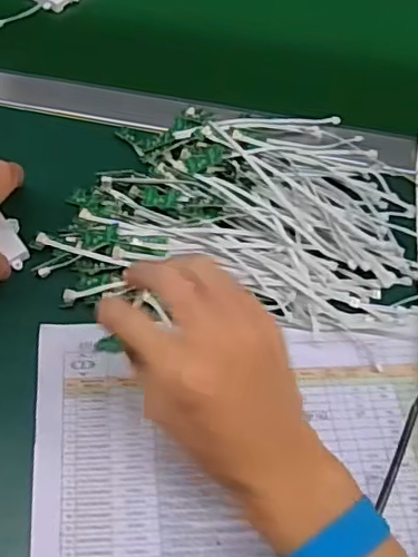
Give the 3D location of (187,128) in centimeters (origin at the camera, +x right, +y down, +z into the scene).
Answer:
(-1.8, -12.9, 52.8)

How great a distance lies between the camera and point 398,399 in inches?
17.77

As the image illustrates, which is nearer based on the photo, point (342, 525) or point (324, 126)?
point (342, 525)

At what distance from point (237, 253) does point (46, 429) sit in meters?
0.18

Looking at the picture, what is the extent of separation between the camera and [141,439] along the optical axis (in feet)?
1.37

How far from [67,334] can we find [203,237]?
0.401 feet

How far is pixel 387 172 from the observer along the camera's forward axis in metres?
0.54

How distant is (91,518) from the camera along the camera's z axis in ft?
1.29

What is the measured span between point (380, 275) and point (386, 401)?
8.9cm

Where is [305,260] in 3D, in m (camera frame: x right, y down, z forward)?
(0.069, -0.015, 0.472)

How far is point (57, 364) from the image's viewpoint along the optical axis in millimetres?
435

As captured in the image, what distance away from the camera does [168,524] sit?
398 millimetres

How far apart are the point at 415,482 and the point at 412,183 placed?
237 millimetres

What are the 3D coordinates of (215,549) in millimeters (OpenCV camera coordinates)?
(2, 156, 398)

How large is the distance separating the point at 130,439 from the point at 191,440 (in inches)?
3.82

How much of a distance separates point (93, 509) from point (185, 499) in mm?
57

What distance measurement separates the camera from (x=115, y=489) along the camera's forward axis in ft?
1.32

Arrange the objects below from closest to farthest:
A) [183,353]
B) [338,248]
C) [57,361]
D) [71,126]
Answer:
[183,353], [57,361], [338,248], [71,126]

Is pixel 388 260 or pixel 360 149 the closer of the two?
pixel 388 260

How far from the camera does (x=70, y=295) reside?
1.483 feet

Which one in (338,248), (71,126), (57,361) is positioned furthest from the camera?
(71,126)

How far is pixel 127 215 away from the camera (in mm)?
480

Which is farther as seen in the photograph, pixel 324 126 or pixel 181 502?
pixel 324 126
